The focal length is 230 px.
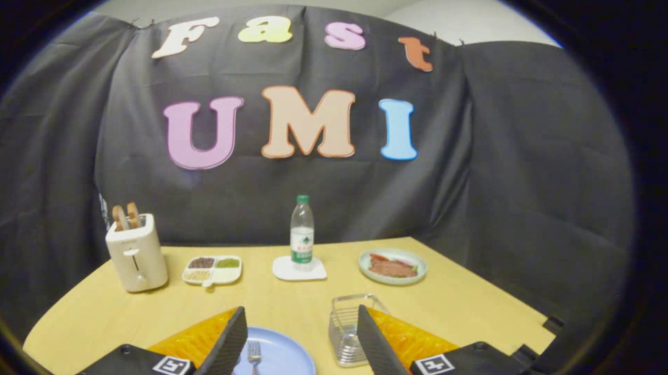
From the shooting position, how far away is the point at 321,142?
0.830m

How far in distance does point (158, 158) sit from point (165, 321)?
0.676 metres

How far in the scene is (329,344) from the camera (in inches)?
11.58

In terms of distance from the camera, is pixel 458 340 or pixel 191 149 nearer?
pixel 458 340

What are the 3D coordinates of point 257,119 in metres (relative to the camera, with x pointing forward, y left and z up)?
(0.761, 0.265, 0.290)

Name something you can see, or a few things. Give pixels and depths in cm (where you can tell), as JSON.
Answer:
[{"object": "plate", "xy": [286, 371], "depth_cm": 21.5}, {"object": "holder", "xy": [350, 329]}]

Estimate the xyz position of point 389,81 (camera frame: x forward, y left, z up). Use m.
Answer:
(0.883, -0.253, 0.541)

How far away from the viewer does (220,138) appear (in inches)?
28.78

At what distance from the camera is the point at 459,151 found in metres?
0.945

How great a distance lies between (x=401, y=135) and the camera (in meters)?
0.908

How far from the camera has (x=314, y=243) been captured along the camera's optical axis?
85.2 centimetres

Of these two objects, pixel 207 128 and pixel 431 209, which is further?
pixel 431 209

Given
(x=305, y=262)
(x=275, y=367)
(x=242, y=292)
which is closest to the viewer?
(x=275, y=367)

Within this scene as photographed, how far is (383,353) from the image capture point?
0.076 meters

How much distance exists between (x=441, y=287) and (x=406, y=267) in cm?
11.7

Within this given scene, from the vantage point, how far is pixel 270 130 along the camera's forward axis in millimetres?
777

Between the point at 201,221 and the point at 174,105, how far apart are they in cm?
54.2

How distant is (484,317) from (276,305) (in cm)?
46.4
